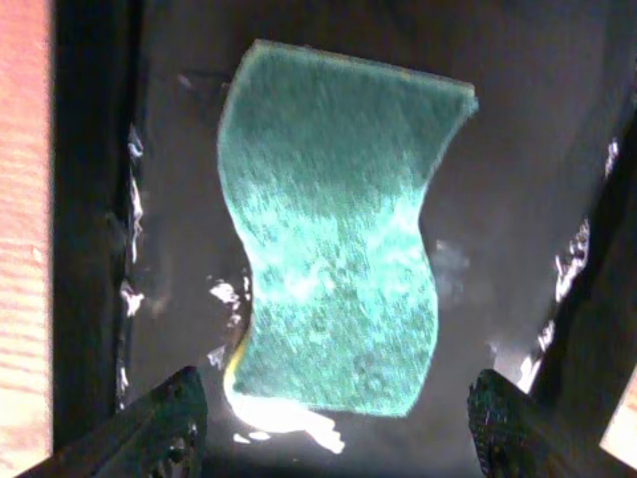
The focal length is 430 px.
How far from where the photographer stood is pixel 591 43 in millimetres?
143

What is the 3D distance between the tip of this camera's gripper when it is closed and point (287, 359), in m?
0.056

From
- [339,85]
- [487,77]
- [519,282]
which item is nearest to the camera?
[339,85]

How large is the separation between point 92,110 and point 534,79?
148 mm

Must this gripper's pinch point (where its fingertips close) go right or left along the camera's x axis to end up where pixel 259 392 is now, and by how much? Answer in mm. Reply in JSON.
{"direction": "left", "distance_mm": 24}

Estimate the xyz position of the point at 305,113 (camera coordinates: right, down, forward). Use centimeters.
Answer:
(-0.4, -3.7, 12.6)

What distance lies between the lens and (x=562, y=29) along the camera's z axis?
0.142 m

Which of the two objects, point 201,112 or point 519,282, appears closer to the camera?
point 201,112

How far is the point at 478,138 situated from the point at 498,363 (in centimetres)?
9.6

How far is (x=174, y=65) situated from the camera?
14.1 centimetres

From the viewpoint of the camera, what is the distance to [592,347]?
0.511 feet

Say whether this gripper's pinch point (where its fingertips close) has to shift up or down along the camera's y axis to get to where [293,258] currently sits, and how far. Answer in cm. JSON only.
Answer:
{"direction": "up", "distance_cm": 2.8}

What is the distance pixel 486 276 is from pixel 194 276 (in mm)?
113

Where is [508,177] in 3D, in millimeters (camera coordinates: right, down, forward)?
(71, -23, 157)

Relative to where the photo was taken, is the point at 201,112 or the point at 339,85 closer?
the point at 339,85

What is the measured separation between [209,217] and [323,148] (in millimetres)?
53

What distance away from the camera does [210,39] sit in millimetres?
139

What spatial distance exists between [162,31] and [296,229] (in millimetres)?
76

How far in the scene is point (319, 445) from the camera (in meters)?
0.191

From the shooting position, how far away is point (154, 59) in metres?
0.140

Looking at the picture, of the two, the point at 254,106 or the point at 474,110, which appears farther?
the point at 474,110

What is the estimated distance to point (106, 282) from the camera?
0.162 meters

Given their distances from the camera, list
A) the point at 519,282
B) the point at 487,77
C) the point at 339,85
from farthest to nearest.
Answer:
the point at 519,282
the point at 487,77
the point at 339,85

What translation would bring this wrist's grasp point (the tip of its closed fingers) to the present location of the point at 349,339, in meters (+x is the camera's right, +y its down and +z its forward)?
(0.007, 0.000, 0.053)

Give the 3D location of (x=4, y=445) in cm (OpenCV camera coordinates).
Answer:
(-13.2, 8.7, 18.5)

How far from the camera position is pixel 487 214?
16.1 cm

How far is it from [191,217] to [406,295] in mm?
81
